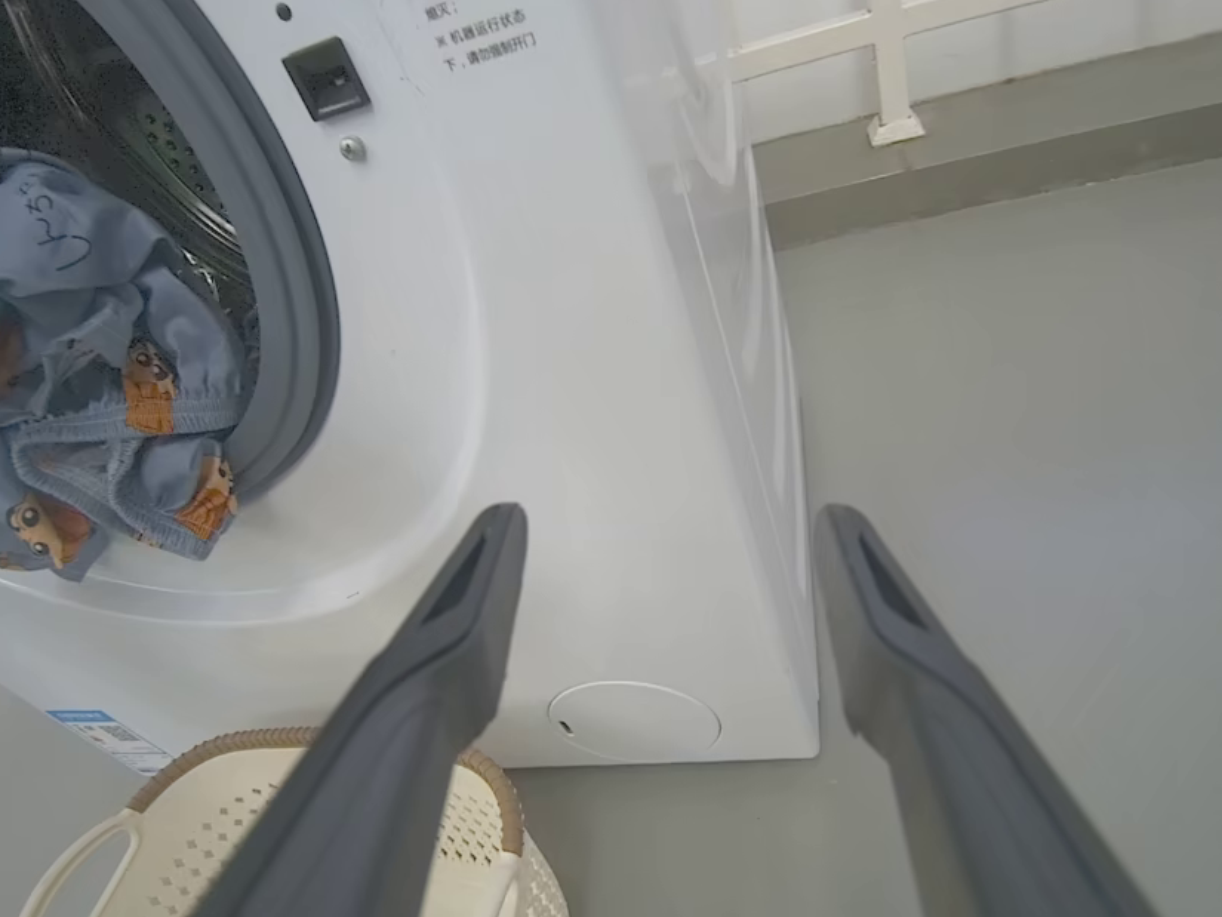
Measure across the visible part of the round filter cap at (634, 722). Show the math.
Real size ≈ 10.3 cm
Opposite edges: (551, 722), (720, 722)
Apparent size = 720 - 551 = 169 px
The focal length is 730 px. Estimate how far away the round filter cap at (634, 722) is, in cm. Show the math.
Depth = focal length × real size / apparent size = 730 × 10.3 / 169 = 44.5 cm
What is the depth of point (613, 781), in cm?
48.7
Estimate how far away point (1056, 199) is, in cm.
84.4
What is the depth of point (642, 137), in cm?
22.0
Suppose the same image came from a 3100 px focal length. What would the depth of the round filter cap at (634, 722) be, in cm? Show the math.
Depth = focal length × real size / apparent size = 3100 × 10.3 / 169 = 188.9 cm
